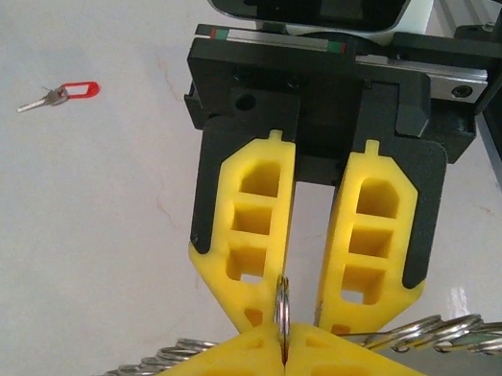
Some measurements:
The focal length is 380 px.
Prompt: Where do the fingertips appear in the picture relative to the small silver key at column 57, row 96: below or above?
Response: below

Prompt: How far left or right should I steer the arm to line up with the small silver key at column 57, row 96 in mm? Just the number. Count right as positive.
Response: -246

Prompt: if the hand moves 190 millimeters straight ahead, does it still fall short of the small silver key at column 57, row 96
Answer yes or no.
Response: yes

